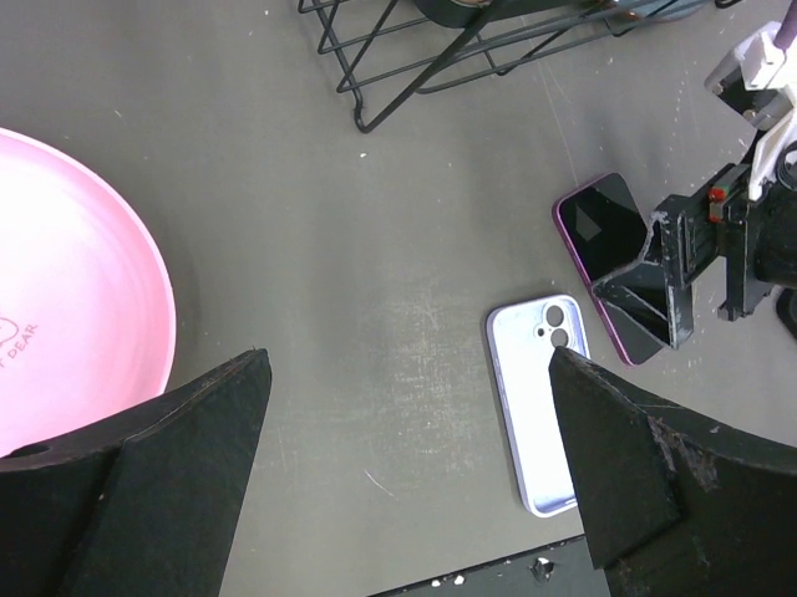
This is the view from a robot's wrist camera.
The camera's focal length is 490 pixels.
Query: Could the fingertips reach the pink plate at column 87, row 299 only by traveling more than 0.13 meters in a straight line? True or false?
Result: True
Query: In image coordinates, is the phone at column 524, row 332 located right or left of the pink plate at column 87, row 299?
Result: Right
Query: Is a 0.2 meters forward movement of the gripper going to overshoot the phone at column 524, row 332 with the fingertips? True or false?
Result: True
